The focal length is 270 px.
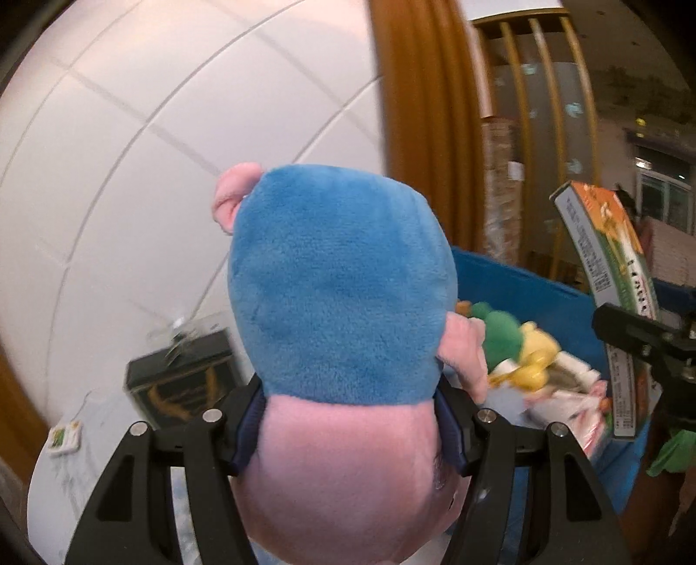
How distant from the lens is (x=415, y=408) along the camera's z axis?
0.083 meters

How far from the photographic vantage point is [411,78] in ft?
2.240

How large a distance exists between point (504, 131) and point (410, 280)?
4.562 feet

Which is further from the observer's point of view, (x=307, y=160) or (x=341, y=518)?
(x=307, y=160)

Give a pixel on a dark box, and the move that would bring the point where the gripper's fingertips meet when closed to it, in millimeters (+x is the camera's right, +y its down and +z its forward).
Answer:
(183,378), offset (-342, 143, 338)

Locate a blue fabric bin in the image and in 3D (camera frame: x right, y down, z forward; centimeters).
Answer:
(522,283), at (38.1, -2.4, 49.1)

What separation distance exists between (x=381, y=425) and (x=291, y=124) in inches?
31.80

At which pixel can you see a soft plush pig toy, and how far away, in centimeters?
[344, 304], 8.3 centimeters

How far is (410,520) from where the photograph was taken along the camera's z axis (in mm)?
63

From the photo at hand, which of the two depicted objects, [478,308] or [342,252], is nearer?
[342,252]

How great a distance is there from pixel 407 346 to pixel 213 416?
68 millimetres

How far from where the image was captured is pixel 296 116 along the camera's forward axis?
0.655 metres

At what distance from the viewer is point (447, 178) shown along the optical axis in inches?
33.65

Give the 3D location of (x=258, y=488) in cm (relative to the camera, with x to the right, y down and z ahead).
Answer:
(-2.9, 6.5, 6.9)

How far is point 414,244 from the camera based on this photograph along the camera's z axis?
88 mm

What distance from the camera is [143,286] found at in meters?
0.567

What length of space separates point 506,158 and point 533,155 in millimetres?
291

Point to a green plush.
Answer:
(500, 335)

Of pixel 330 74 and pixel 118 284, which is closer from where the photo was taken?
pixel 118 284

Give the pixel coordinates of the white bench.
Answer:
[57, 478]

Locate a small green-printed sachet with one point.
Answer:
[64,439]

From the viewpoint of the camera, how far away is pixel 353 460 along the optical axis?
7.0cm

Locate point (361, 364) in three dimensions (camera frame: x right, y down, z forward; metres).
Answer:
(0.005, 0.022, 0.082)
